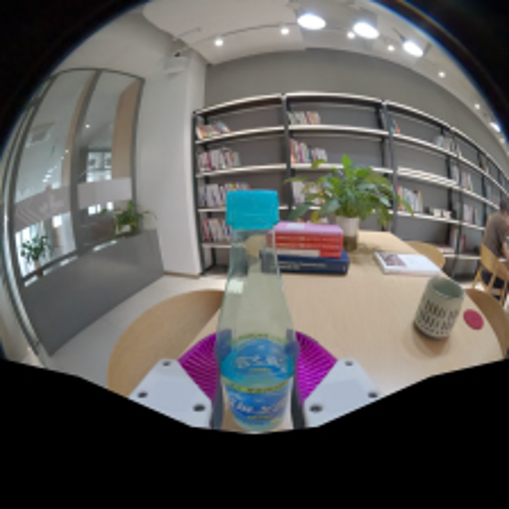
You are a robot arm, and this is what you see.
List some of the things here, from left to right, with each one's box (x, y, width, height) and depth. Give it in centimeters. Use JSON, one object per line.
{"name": "wooden chair", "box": [107, 291, 116, 104], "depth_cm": 42.7}
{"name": "green potted plant", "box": [114, 200, 36, 36], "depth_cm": 212.3}
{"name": "book", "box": [273, 220, 70, 19], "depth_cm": 56.7}
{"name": "book", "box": [277, 250, 73, 25], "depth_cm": 55.2}
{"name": "green potted plant", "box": [286, 155, 128, 95], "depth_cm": 57.4}
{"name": "book", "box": [375, 252, 66, 23], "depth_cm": 51.8}

